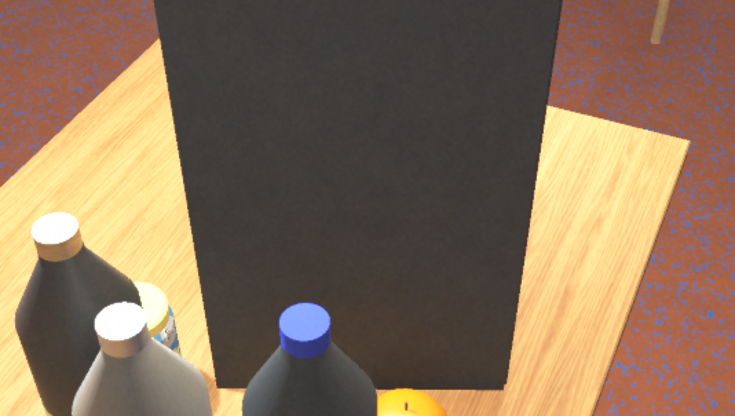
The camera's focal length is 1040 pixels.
How far does the camera sit from point [168, 298] in millimeters? Just the number.
1052
is point [381, 376] nearer to camera compared to point [87, 172]
Return a boolean.
true
Looking at this photo, would you say point [470, 243] is nearer to the camera than point [428, 28]? Return a boolean.
false
Please estimate how far point [470, 243] lies from point [381, 376]. Measure in millimeters. Just the number.
184
